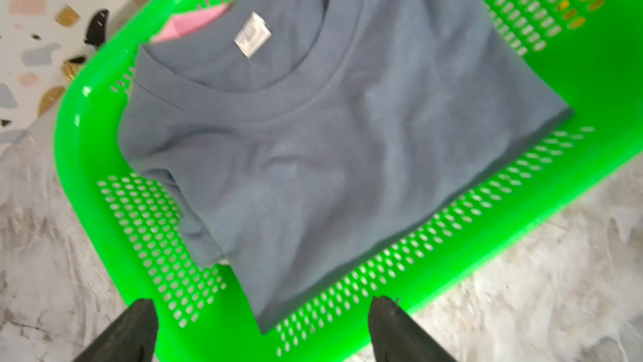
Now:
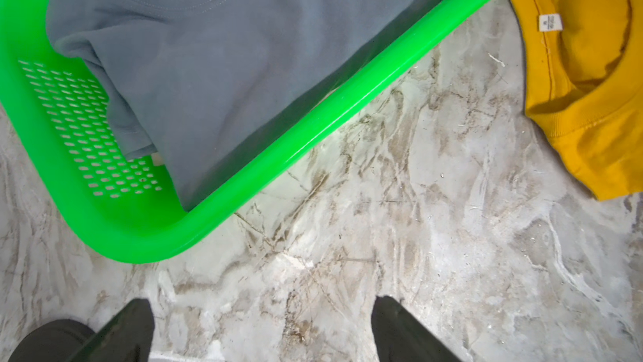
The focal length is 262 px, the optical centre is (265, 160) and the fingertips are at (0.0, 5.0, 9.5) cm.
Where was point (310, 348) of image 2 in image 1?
out of view
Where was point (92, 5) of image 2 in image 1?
[164, 124]
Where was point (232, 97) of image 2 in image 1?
[307, 222]
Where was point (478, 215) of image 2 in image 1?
[543, 327]
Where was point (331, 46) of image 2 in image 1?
[417, 192]
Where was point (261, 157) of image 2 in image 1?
[353, 317]
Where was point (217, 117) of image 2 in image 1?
[291, 241]
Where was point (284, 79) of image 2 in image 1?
[368, 223]
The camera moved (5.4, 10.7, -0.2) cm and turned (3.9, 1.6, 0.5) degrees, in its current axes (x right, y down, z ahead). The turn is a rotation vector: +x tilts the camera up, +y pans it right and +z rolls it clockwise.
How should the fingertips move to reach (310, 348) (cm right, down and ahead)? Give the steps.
Same point in image 1: out of view, so can't triangulate
Estimated depth: about 23.1 cm
Right of the camera: about 4.0 cm
Down from the camera: about 15.5 cm
From the fingertips = (right, down, depth) - fingertips = (4.0, 15.5, 23.1) - (0.0, 5.0, 9.5) = (4.0, 10.5, 13.6) cm
If I closed now, would that point be between the fingertips? no
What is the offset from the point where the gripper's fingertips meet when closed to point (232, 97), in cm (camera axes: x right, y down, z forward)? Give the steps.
Same point in image 1: (307, 222)
Lens distortion: small
Corrected for the turn = (307, 222) rotated by (-3.9, -1.6, -0.5) degrees = (301, 241)
Parallax in y = 241 - 97 = 144 px
Pixels from centre = 241 - 160 = 81 px
Depth = (focal length * move down - pixels from centre * move ahead) / parallax = (262 * 10.7 - 81 * (-0.2)) / 144 = (2803.4 - (-16.2)) / 144 = 2819.6 / 144 = 19.6 cm
Right of the camera: about -2.5 cm
Down from the camera: about -4.4 cm
From the fingertips = (right, down, depth) - fingertips = (-2.5, -4.4, 19.6) - (0.0, 5.0, 9.5) = (-2.5, -9.4, 10.1) cm
If I closed now, would that point be between the fingertips? no
